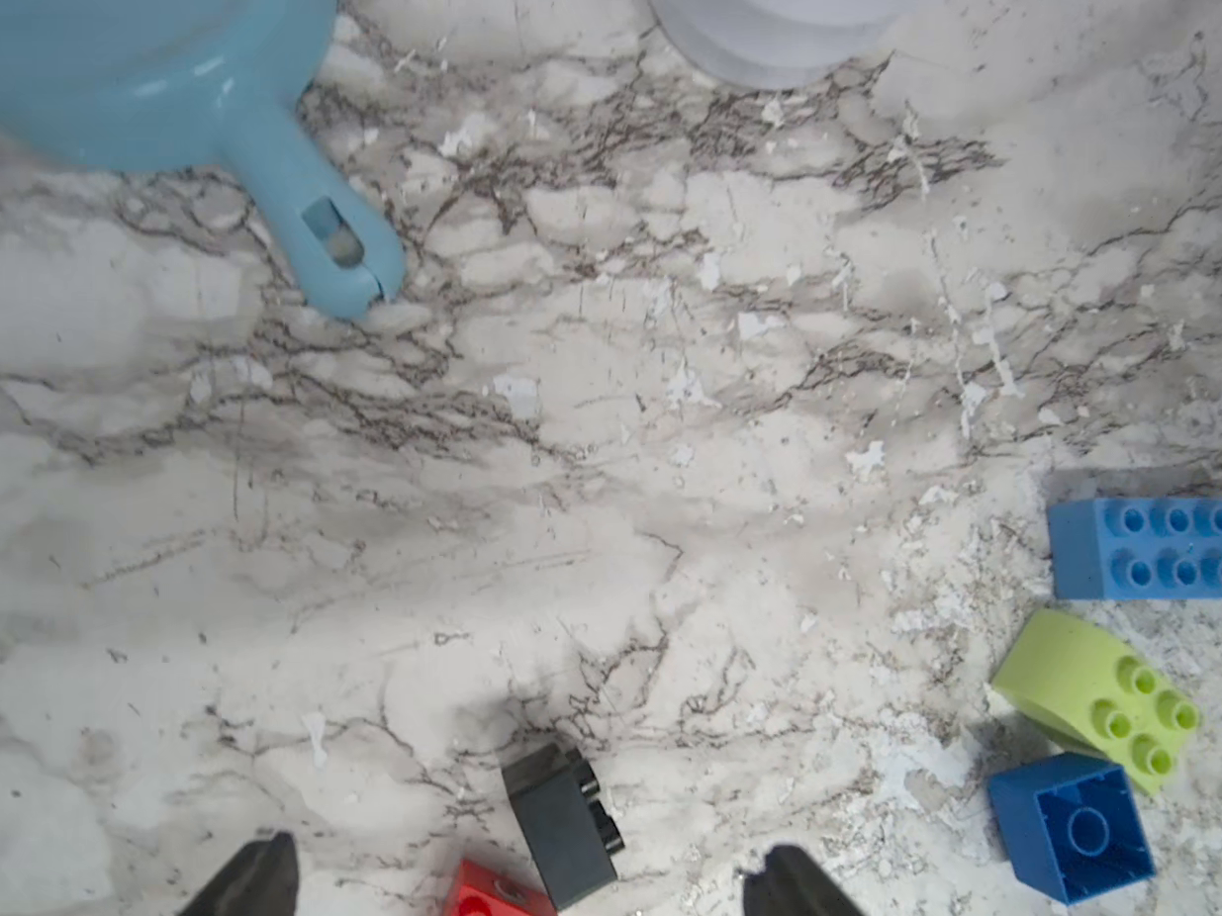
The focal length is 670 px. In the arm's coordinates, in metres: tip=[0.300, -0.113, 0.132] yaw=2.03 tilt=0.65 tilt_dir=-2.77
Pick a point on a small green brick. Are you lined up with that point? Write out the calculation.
Small green brick: pixel (1077, 681)
Spot straight below the gripper: (489, 728)
Error right in the image ≈ 0.190 m
Error up in the image ≈ 0.013 m
Image right, in the arm's axes = (cos(yaw), sin(yaw)) = (cos(2.03), sin(2.03)) = (-0.443, 0.896)
Image up, in the arm's axes = (-sin(yaw), cos(yaw)) = (-0.896, -0.443)
Move = error right · image right + error up · image up = 0.190 · (-0.443, 0.896) + 0.013 · (-0.896, -0.443) = (-0.096, 0.164) m
Goal = tip + move = (0.300, -0.113) + (-0.096, 0.164) = (0.204, 0.051) m
Length of the move = √((-0.096)² + 0.164²) = 0.190 m
Lined up (within 0.02 m)? 0.190 ≥ 0.02, so no
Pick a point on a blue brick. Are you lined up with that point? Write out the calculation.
Blue brick: pixel (1136, 548)
Spot straight below the gripper: (489, 728)
Error right in the image ≈ 0.216 m
Error up in the image ≈ 0.054 m
Image right, in the arm's axes = (cos(yaw), sin(yaw)) = (cos(2.03), sin(2.03)) = (-0.443, 0.896)
Image up, in the arm's axes = (-sin(yaw), cos(yaw)) = (-0.896, -0.443)
Move = error right · image right + error up · image up = 0.216 · (-0.443, 0.896) + 0.054 · (-0.896, -0.443) = (-0.144, 0.170) m
Goal = tip + move = (0.300, -0.113) + (-0.144, 0.170) = (0.156, 0.057) m
Length of the move = √((-0.144)² + 0.170²) = 0.223 m
Lined up (within 0.02 m)? 0.223 ≥ 0.02, so no
